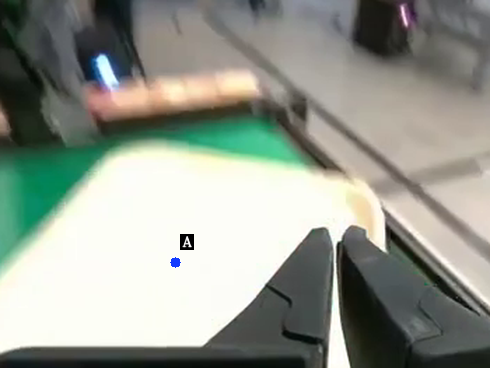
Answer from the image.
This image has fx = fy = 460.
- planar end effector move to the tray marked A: 13.3 centimetres left, 18.5 centimetres down
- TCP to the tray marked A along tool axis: 29.8 centimetres
